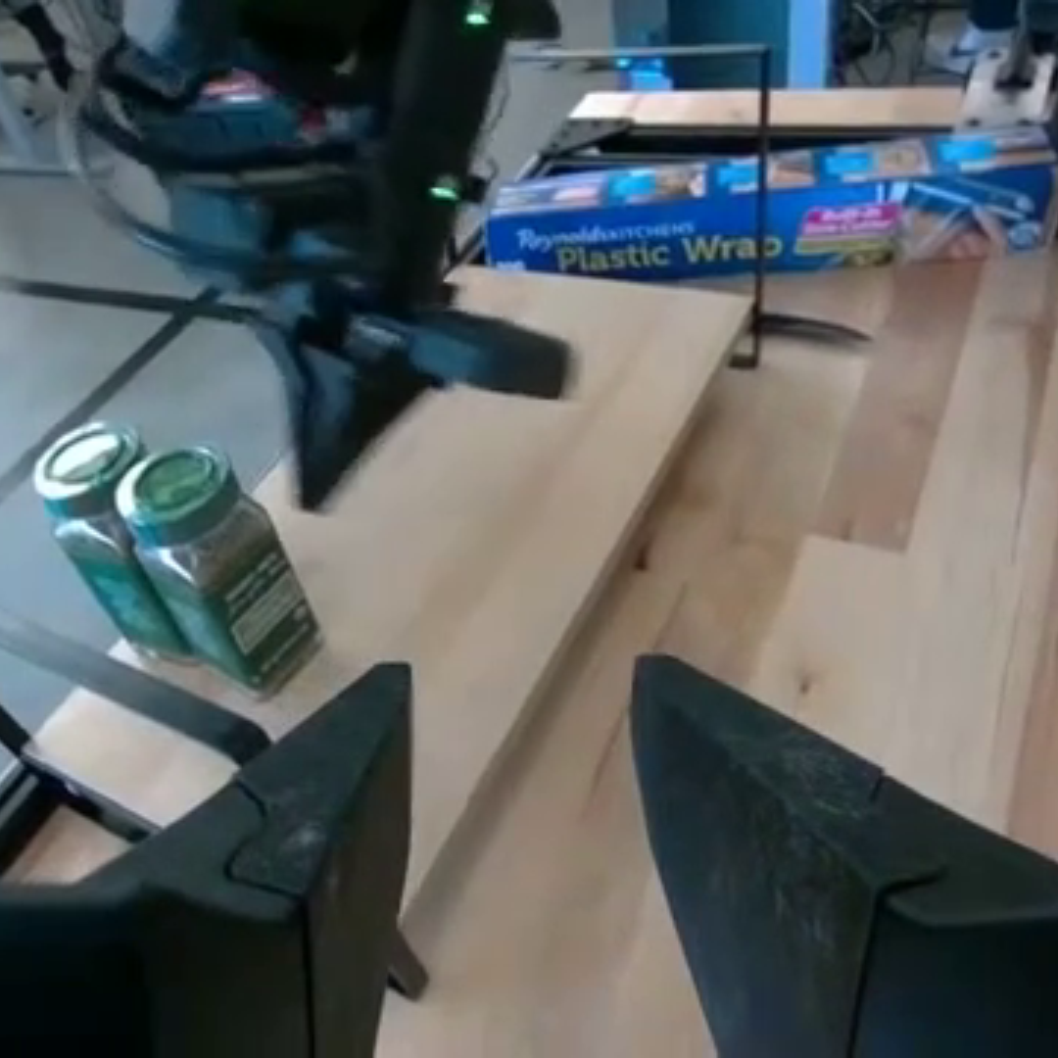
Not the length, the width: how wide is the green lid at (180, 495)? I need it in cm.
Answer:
4.1cm
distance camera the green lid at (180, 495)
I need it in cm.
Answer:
34.6cm
